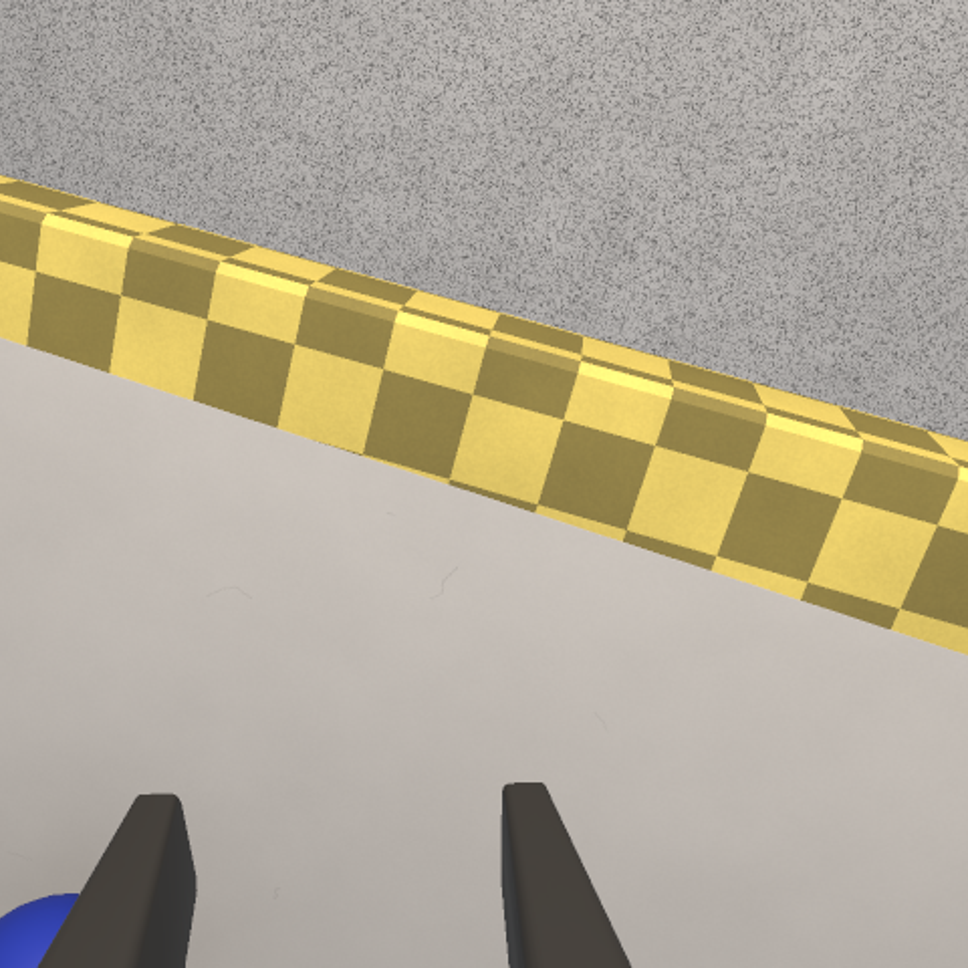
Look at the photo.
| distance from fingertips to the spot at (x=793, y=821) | 14.5 centimeters |
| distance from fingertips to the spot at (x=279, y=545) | 11.4 centimeters |
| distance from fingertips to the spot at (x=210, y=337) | 12.4 centimeters |
